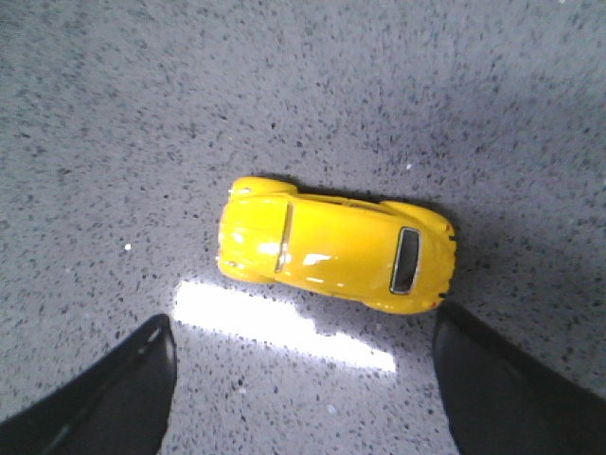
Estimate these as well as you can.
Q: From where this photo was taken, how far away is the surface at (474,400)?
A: I'd say 9.3 centimetres.
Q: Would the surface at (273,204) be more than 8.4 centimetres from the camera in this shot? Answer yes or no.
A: yes
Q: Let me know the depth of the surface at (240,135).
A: 23.4 centimetres, roughly.
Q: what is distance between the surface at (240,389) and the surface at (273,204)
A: roughly 9.3 centimetres
